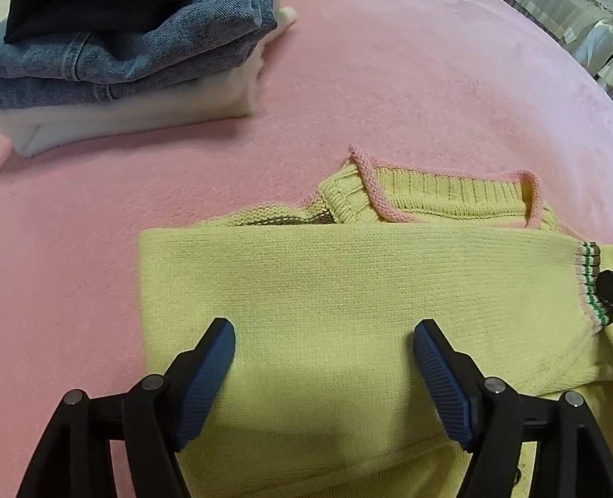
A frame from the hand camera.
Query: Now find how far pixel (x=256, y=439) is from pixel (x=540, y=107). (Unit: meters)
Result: They're about 0.417 meters apart.
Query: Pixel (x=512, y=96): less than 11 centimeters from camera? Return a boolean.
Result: false
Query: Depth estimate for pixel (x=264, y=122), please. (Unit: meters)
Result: Roughly 0.189 meters.
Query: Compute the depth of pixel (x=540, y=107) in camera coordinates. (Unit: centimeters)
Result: The camera is 24.8 centimeters from pixel (x=540, y=107).
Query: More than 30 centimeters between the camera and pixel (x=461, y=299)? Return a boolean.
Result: false
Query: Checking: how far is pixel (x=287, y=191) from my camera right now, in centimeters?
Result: It's about 16.0 centimeters away.
